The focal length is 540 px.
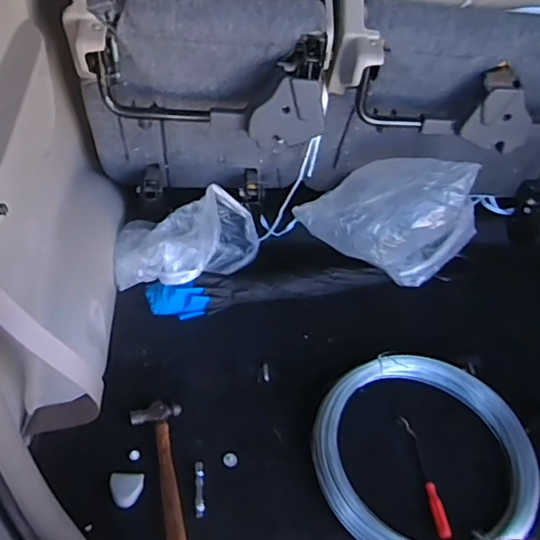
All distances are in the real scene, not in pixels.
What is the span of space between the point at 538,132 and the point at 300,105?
1.711ft

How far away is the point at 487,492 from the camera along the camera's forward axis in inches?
41.16

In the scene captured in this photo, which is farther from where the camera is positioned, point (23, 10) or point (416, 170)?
point (416, 170)

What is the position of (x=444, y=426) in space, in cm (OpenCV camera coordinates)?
(36.0, 32.2, 111.0)

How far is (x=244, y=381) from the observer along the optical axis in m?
1.148

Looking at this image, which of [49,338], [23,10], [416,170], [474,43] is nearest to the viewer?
[49,338]

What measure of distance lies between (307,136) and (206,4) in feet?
0.967

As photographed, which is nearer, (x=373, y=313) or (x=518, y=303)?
(x=373, y=313)

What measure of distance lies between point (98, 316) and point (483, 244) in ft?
3.758

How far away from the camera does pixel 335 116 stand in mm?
1226

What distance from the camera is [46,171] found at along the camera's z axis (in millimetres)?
966

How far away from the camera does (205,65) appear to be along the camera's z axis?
3.316 feet

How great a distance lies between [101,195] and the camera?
1.274 meters

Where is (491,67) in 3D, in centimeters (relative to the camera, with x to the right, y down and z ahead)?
(42.9, -39.2, 105.7)

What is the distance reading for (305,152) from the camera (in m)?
1.268

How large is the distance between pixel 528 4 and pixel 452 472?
93.4 cm

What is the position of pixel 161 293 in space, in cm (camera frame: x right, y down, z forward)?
(-23.4, 5.1, 116.2)

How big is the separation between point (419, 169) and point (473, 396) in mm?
502

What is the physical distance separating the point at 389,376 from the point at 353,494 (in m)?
0.264

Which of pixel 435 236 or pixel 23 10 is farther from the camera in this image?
pixel 435 236

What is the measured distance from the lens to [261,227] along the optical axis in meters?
1.413

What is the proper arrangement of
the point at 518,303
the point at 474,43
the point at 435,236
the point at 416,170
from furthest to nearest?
the point at 518,303 > the point at 435,236 > the point at 416,170 > the point at 474,43

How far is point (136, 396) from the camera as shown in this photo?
1068 millimetres
